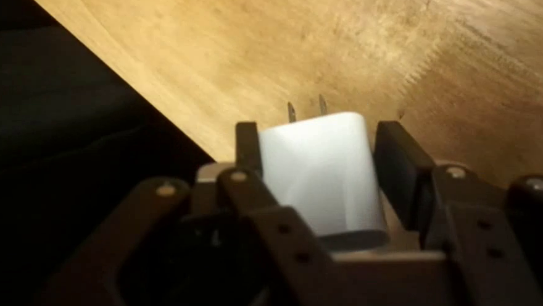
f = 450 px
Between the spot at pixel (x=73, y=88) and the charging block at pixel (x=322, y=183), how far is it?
Straight line: 0.191 m.
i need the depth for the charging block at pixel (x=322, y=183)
Maybe 0.160 m.
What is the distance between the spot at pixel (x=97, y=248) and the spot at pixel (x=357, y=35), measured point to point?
Just about 0.198 m.
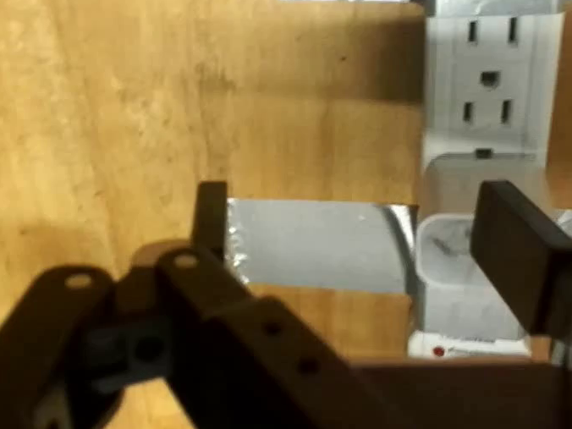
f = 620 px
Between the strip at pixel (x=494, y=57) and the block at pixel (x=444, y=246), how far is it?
Straight line: 0.070 m.
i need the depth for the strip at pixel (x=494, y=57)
Maybe 0.216 m.
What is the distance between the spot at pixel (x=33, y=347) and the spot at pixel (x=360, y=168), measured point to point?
Just about 0.201 m.
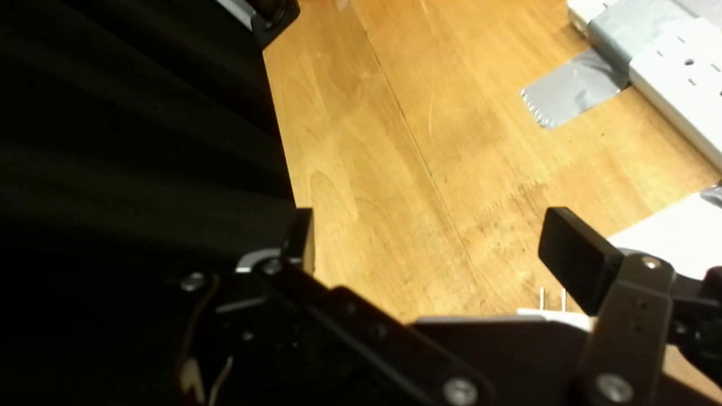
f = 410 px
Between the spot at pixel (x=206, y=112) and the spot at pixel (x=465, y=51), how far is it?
Straight line: 0.286 m.
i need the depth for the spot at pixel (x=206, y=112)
Maybe 0.467 m.
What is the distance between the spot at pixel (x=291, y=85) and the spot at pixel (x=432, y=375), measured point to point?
Just about 0.523 m.
